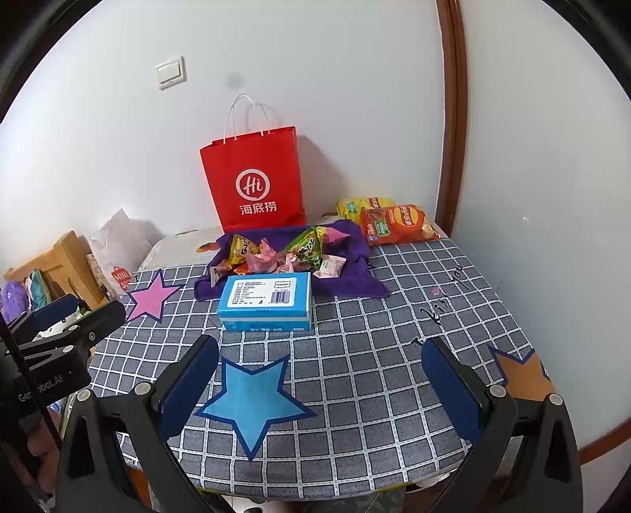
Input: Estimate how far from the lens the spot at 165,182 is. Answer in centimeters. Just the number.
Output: 60.8
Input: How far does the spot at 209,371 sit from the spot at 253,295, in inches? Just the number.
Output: 11.9
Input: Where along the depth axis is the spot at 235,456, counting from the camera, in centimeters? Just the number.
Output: 23.1
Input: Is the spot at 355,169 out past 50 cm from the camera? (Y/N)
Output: Y.
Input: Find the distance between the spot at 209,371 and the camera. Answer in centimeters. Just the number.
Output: 9.5
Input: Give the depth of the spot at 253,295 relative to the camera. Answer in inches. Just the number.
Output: 15.4
